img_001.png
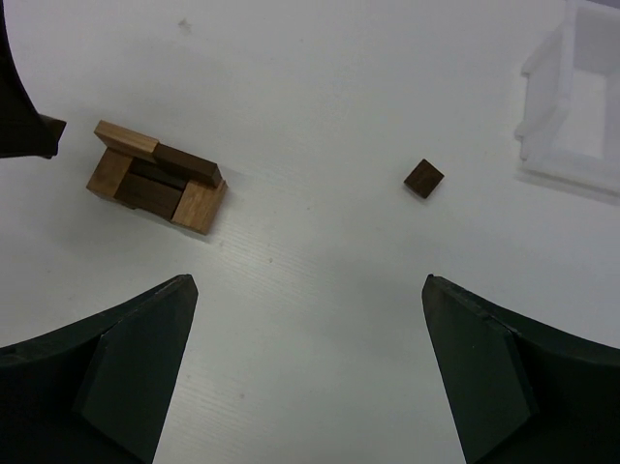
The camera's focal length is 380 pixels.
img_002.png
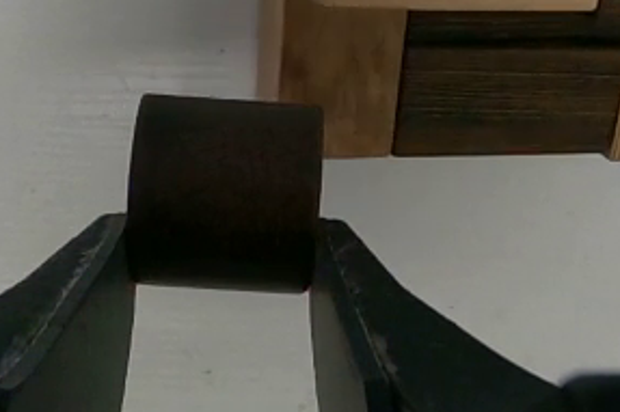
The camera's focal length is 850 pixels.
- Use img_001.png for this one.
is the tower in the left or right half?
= left
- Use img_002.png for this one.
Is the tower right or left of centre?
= right
